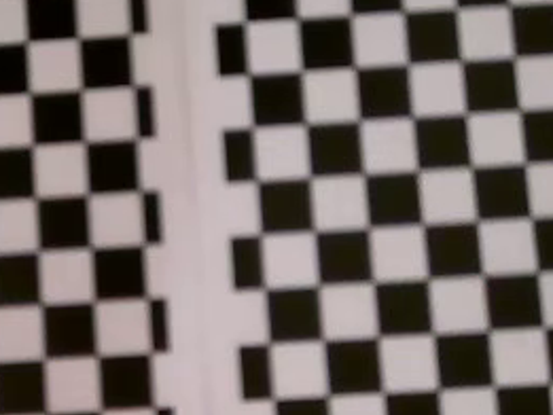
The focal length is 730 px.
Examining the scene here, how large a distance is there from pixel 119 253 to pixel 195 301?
1.1 centimetres

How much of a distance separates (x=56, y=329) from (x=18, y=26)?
0.04m

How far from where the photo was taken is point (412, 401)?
9.4 cm

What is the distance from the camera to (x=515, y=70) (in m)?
0.10

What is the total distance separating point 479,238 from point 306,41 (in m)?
0.03

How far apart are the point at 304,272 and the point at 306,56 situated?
0.086 feet

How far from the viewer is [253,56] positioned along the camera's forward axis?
0.296ft

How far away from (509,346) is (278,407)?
29mm

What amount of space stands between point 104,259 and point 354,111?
0.04 meters

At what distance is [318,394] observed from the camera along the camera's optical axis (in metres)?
0.09

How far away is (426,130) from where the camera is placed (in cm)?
9.5

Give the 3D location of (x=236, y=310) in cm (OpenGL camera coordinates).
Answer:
(-0.5, -1.2, -8.9)

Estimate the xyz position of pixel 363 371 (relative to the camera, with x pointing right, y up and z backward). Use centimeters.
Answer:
(1.0, -2.0, -9.3)

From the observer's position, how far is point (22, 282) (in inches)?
3.30

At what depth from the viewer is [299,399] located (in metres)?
0.09

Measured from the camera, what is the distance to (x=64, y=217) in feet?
0.28

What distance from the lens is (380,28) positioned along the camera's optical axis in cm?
9.3

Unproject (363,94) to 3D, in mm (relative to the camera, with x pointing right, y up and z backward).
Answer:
(10, 14, -93)
